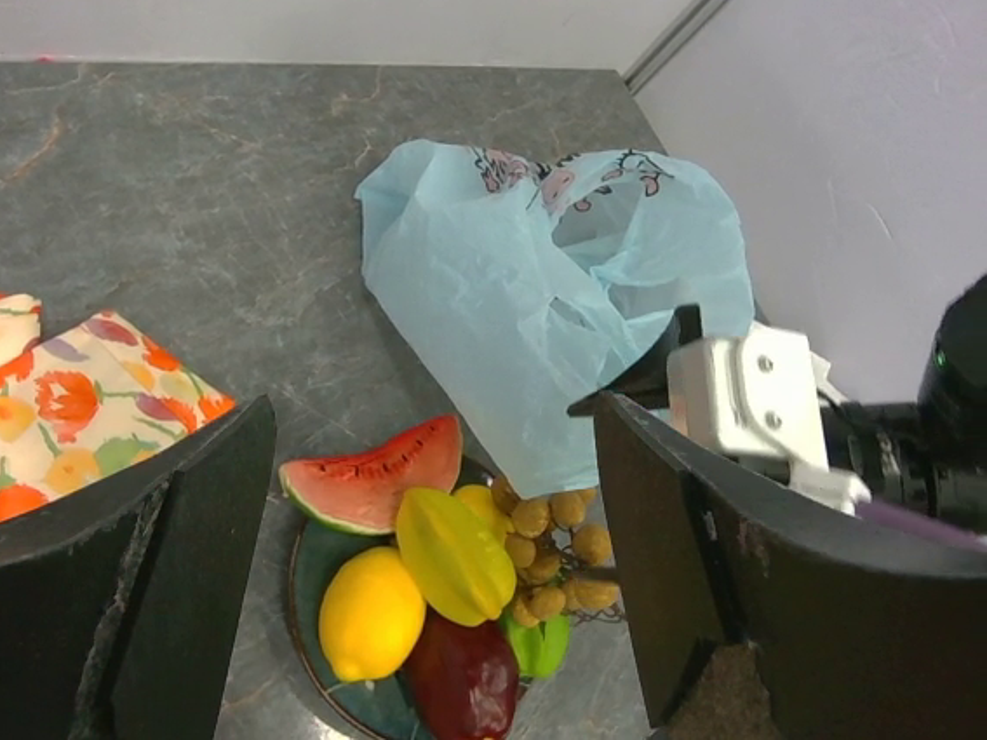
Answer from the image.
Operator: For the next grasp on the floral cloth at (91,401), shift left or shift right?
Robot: left
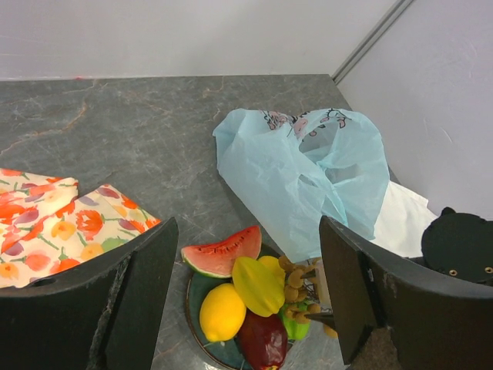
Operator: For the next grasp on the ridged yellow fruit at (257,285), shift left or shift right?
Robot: right
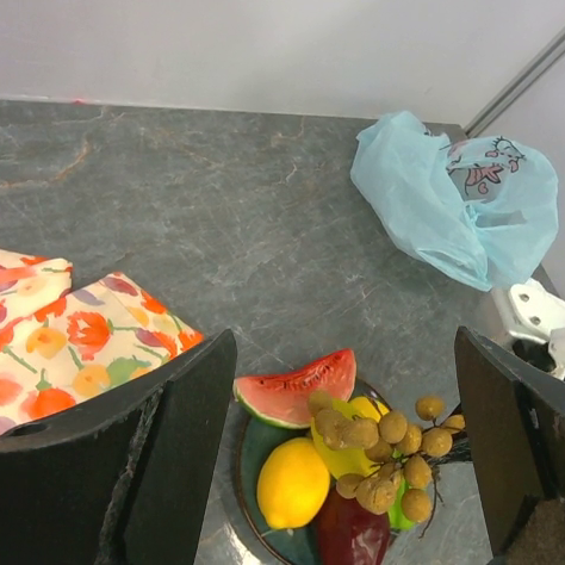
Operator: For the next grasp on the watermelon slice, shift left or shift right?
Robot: left
